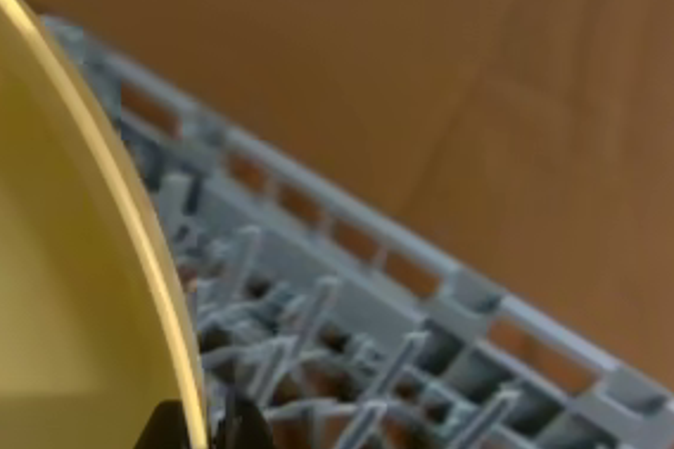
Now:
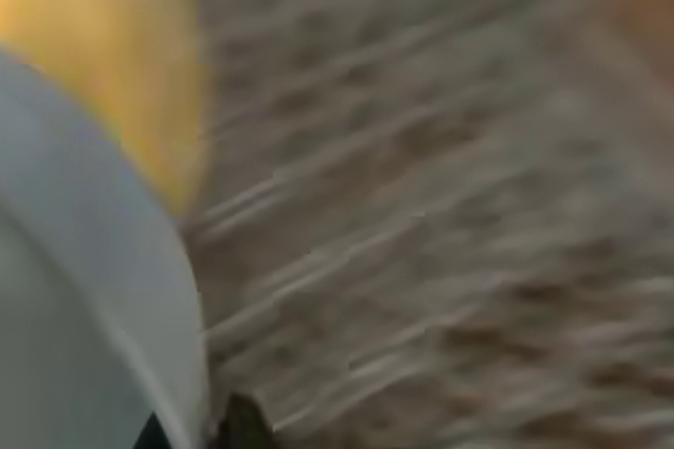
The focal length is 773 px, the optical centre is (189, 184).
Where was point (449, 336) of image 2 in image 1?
out of view
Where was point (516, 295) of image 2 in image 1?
hidden
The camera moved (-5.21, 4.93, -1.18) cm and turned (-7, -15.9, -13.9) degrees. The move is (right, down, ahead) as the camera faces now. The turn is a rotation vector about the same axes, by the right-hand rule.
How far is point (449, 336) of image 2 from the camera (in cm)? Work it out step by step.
In image 1: out of view, so can't triangulate
Depth ~ 39.9 cm
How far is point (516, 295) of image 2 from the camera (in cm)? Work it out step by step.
In image 1: hidden, so can't triangulate
Depth ~ 41.6 cm
